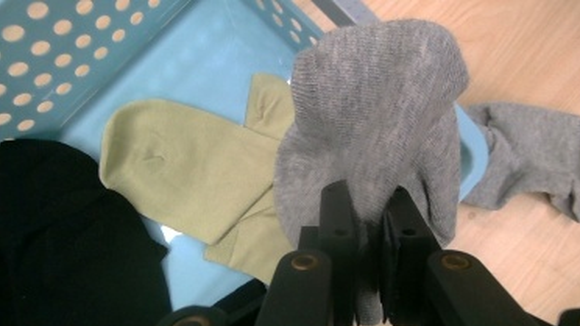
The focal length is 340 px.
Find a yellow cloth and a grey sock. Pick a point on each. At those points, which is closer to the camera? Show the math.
Yellow cloth: at (187, 164), depth ≈ 22.3 cm
Grey sock: at (381, 78), depth ≈ 8.6 cm
Compare the depths: 8.6 < 22.3
Answer: grey sock
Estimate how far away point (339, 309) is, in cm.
7.9
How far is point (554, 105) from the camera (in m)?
0.26
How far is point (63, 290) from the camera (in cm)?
21.0
